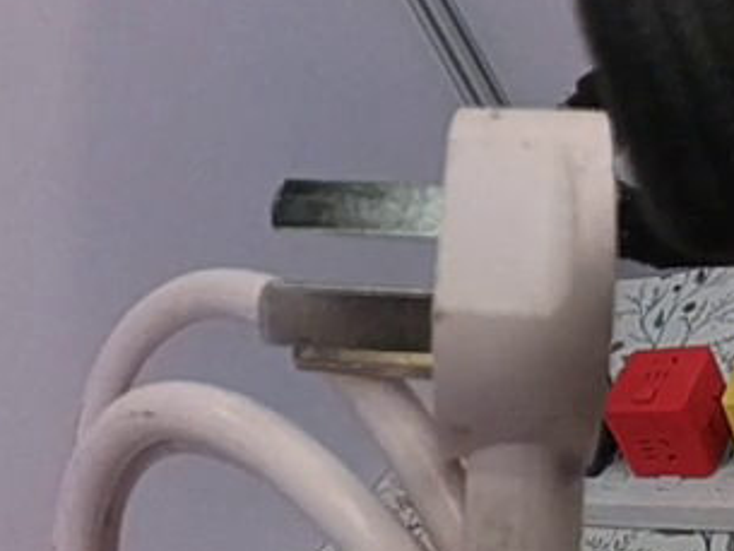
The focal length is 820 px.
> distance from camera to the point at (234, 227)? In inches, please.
26.5 inches
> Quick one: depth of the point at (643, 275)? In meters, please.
0.797 meters
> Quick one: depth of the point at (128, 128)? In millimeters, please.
621 millimeters
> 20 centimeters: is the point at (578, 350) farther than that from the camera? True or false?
false
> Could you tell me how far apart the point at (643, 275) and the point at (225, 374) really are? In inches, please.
16.8 inches
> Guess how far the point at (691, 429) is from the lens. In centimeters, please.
44.6 centimeters
